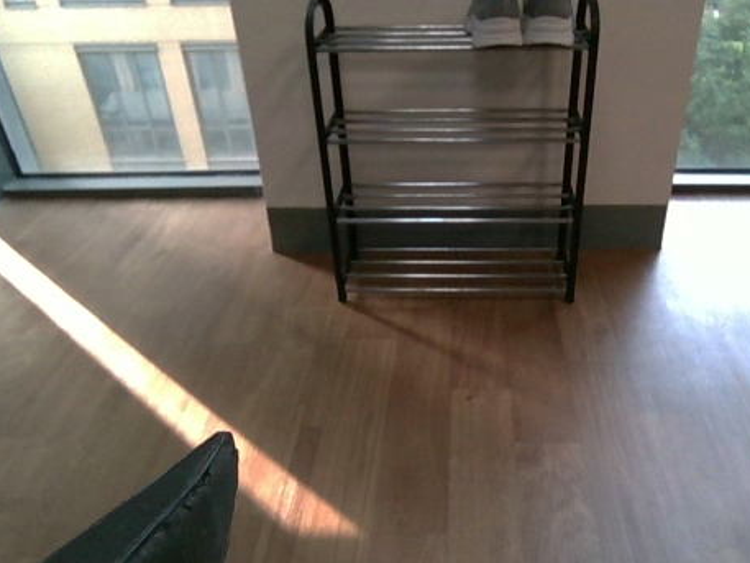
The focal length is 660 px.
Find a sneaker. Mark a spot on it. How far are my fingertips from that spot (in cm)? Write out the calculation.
Where the fingertips would meet: at (508, 456), depth ≈ 10.0 cm
Sneaker: at (491, 22), depth ≈ 124.3 cm
Ahead = object depth - fingertip depth = 124.3 - 10.0 = 114.3 cm
Right of the fingertips ≈ 5.8 cm
Down from the fingertips ≈ -57.2 cm
Distance = sqrt(ahead^2 + right^2 + down^2) = sqrt(114.3^2 + 5.8^2 + (-57.2)^2) = 127.9 cm
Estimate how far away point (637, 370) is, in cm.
116.9
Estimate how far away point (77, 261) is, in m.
1.545
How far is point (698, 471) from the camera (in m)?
0.961
